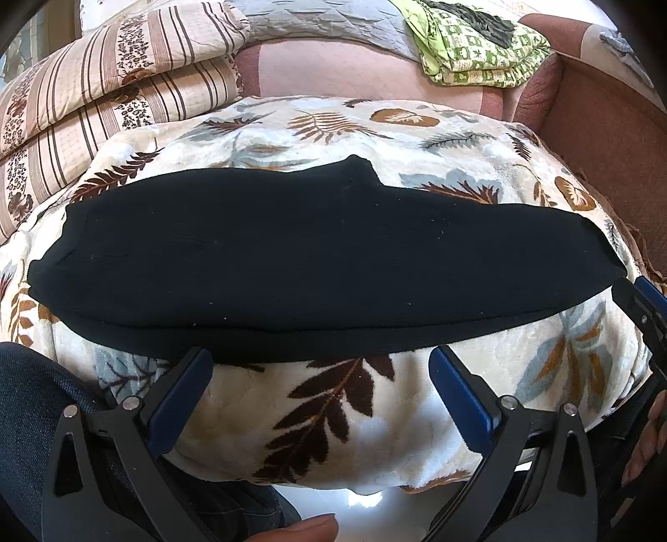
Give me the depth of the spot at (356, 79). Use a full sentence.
In this image, the depth of the spot at (356, 79) is roughly 531 mm.
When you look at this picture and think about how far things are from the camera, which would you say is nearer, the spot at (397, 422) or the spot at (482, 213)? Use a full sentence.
From the camera's viewpoint, the closer of the spot at (397, 422) and the spot at (482, 213) is the spot at (397, 422).
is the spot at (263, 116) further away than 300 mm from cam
Yes.
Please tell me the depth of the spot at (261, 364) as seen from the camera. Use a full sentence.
Seen from the camera, the spot at (261, 364) lies at a depth of 128 mm.
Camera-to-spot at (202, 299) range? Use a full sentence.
The z-distance from the camera to the spot at (202, 299) is 117 mm.
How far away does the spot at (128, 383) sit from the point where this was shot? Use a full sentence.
The estimated depth of the spot at (128, 383) from the camera is 114 mm.
